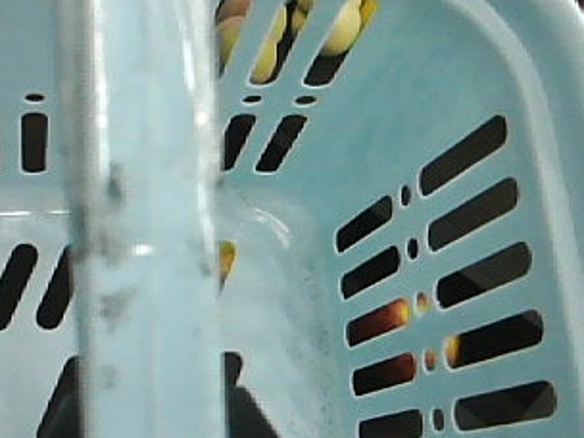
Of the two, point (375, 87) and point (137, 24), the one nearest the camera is point (137, 24).
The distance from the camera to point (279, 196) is 340 millimeters.
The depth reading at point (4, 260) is 321 millimeters.
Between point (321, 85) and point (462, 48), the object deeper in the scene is point (321, 85).
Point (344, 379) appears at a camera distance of 321 millimeters.
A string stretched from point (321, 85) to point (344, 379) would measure 97 millimeters.
